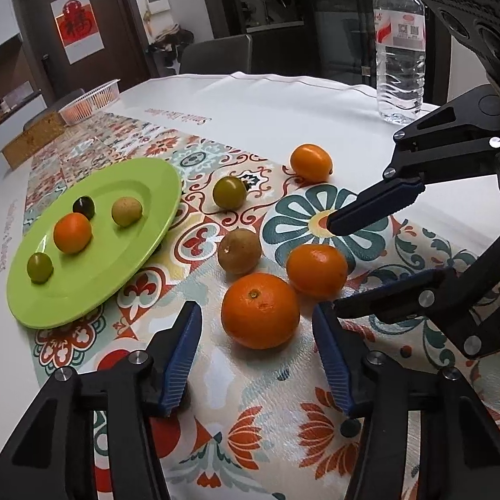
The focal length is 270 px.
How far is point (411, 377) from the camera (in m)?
0.07
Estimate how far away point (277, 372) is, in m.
0.12
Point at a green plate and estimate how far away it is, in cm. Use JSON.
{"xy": [43, 305], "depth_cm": 16.3}
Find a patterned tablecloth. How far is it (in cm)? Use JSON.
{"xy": [260, 400], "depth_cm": 11.6}
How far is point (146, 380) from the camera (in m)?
0.07
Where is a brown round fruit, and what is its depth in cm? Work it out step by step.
Location: (239, 251)
Edges: (218, 259), (261, 245)
Apparent size = √((261 - 218)² + (259 - 245)²) = 45 px
Real size ≈ 2.8 cm
Depth = focal length × real size / apparent size = 270 × 2.8 / 45 = 16.8 cm
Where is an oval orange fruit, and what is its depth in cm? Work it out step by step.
Location: (310, 163)
Edges: (294, 150), (329, 175)
Apparent size = √((329 - 294)² + (175 - 150)²) = 43 px
Real size ≈ 3.6 cm
Depth = focal length × real size / apparent size = 270 × 3.6 / 43 = 22.6 cm
